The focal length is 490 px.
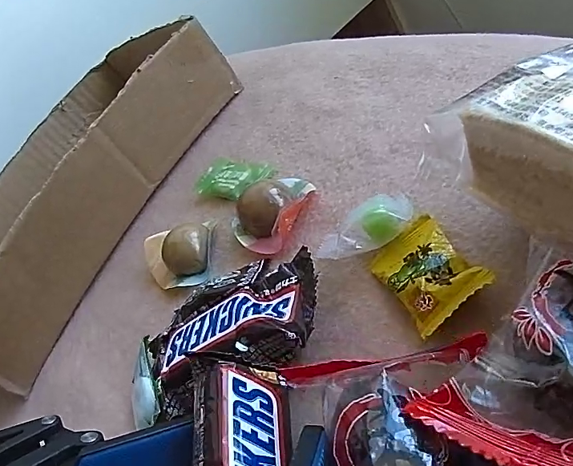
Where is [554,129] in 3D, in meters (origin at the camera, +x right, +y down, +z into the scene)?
(0.062, -0.027, 0.103)

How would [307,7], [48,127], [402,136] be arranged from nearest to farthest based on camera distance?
[402,136] < [48,127] < [307,7]

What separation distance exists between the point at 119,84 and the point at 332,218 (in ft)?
1.06

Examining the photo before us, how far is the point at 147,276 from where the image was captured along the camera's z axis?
0.25 meters

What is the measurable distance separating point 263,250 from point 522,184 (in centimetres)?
11.4

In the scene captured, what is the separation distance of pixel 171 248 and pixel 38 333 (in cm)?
10.4

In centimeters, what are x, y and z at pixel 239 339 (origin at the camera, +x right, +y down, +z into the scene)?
(-1.6, 3.5, 16.1)

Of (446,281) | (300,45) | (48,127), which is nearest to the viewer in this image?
(446,281)

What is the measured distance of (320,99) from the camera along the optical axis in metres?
0.27

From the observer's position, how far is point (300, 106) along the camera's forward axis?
27.4 cm

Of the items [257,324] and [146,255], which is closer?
[257,324]

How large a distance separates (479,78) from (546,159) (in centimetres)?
12.2

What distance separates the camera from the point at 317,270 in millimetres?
185

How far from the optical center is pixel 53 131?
0.40m

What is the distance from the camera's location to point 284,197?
0.681 feet

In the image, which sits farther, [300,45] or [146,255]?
[300,45]

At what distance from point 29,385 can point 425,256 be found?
234mm

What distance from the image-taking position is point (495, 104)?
124 mm

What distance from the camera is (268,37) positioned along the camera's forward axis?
0.60 m

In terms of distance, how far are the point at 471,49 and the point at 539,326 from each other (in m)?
0.18

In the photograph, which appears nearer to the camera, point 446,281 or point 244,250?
point 446,281

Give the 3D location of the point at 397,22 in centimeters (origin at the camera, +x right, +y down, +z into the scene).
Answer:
(16.5, -35.4, 75.4)

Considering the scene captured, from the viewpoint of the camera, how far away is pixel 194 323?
7.02 inches
